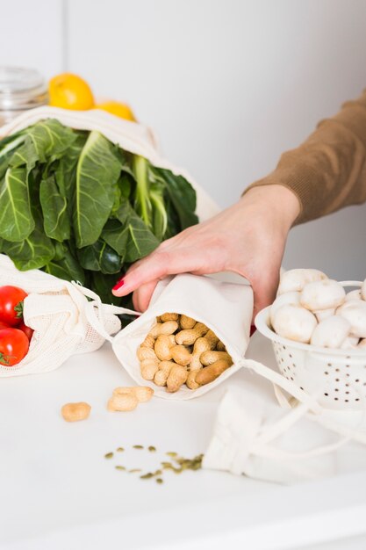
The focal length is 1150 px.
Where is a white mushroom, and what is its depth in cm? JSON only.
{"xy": [298, 279], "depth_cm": 122.7}
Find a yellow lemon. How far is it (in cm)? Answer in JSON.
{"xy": [70, 92], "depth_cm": 194.4}
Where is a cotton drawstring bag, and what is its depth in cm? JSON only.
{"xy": [194, 305], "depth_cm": 126.9}
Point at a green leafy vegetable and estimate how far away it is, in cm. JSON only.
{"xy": [94, 188], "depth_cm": 145.6}
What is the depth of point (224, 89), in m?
2.510
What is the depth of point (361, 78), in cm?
246.5
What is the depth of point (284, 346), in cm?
117.4
